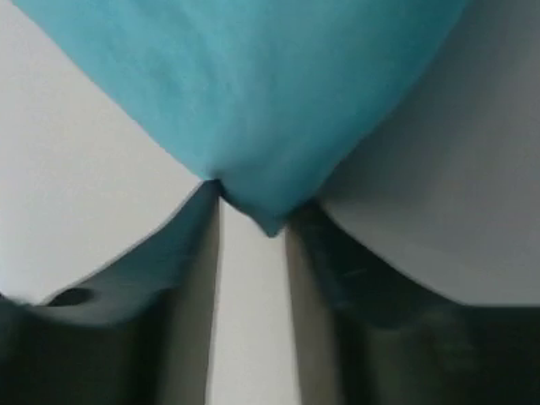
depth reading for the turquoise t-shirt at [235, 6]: 14.8 cm.
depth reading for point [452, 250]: 14.4 cm.
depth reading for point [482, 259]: 13.9 cm.
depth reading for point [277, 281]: 20.2 cm.
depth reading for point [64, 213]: 30.2 cm.
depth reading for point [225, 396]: 27.2 cm.
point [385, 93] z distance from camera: 13.3 cm.
